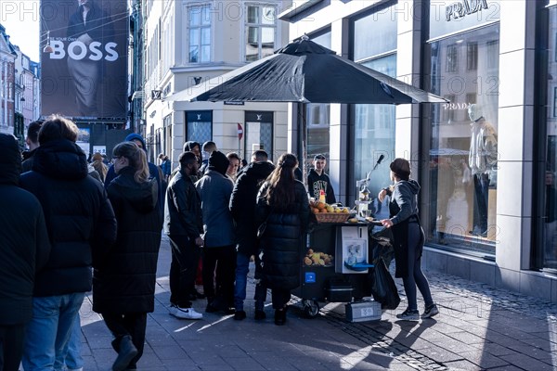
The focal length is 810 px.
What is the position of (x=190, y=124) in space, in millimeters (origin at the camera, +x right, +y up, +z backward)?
(-3338, 2314, -30859)

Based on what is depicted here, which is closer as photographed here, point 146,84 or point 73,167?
point 73,167

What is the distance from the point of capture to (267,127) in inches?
1201

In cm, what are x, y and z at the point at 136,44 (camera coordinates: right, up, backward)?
(-1023, 1017, -5862)

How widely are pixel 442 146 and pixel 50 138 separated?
8867 millimetres

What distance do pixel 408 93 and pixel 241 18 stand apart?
74.4 feet

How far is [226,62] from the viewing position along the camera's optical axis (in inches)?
1198

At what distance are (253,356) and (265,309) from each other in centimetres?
244

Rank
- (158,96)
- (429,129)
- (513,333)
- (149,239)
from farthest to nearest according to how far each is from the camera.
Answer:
(158,96) > (429,129) > (513,333) > (149,239)

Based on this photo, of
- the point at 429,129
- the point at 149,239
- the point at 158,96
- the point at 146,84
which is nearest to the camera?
the point at 149,239

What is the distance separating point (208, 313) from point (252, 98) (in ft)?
8.16

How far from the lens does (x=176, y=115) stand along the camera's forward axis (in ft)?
101

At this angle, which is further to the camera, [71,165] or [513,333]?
[513,333]

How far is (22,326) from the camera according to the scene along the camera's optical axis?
436 cm

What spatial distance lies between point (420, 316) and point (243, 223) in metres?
2.20

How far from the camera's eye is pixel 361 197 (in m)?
10.1

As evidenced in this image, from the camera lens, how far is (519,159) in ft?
34.8

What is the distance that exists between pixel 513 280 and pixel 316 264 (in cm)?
314

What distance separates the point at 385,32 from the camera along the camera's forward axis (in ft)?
48.7

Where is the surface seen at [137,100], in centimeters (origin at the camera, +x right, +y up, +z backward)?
(-973, 588, -5612)

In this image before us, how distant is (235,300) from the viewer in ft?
29.1

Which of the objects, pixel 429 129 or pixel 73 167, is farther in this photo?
pixel 429 129

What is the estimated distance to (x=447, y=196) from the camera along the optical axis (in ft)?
42.7
